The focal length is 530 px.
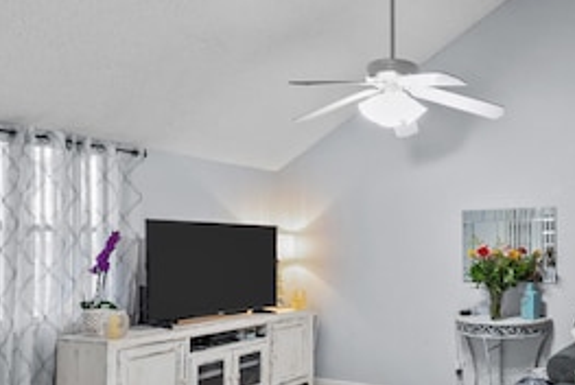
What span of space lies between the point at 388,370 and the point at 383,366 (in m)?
0.06

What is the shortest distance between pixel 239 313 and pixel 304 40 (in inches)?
84.8

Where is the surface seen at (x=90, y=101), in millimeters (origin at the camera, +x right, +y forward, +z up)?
(-1047, 3677, 491)

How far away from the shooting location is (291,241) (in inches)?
200

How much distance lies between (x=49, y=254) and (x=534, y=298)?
10.2 feet

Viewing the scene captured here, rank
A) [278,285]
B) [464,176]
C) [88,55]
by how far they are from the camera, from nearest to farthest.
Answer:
[88,55], [464,176], [278,285]

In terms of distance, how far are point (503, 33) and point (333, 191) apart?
6.43 feet

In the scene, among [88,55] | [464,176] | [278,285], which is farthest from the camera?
[278,285]

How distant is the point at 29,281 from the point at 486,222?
116 inches

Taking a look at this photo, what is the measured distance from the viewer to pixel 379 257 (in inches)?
176

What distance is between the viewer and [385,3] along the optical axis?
144 inches

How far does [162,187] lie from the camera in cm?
442

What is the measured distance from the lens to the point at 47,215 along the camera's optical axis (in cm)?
375

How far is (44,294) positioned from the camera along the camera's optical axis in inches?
145

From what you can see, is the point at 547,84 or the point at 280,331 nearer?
the point at 547,84

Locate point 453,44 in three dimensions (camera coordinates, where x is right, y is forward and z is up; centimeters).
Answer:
(138, 425, 119)

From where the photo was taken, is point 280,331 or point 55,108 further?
point 280,331

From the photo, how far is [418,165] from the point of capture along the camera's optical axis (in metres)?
4.30

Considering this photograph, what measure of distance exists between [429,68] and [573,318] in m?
2.35

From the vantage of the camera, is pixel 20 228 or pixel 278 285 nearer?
pixel 20 228

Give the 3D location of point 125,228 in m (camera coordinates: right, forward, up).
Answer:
(-1.01, 4.12, -0.29)

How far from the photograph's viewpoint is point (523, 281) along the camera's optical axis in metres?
3.47

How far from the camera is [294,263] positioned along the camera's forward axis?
5067mm
